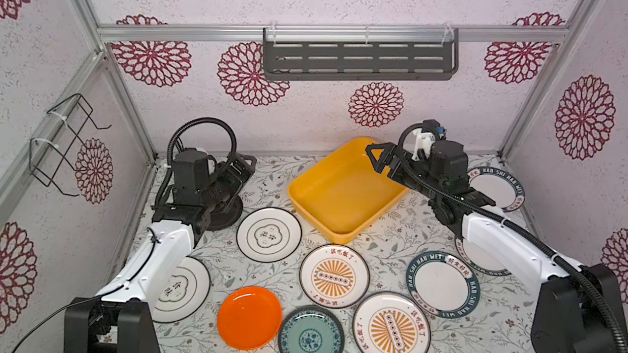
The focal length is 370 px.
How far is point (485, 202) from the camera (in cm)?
64.0
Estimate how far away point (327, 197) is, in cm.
111.0
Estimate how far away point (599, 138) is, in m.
0.90
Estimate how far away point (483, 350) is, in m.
0.85
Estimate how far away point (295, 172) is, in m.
1.19
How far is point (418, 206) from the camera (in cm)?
111.6
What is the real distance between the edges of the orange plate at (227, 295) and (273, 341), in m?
0.16
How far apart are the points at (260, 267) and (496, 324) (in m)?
0.59
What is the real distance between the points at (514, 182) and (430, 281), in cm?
45.0
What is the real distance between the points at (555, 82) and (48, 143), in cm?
125.8
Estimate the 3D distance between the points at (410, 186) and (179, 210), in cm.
45.1
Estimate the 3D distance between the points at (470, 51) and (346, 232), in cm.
59.4
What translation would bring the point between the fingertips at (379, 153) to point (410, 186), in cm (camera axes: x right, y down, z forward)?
4.6, 7.7, -9.0
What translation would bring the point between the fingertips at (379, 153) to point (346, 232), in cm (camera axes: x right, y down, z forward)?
-6.7, 19.5, 10.3
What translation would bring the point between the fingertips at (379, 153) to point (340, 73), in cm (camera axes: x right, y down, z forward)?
-8.3, -21.5, 9.9
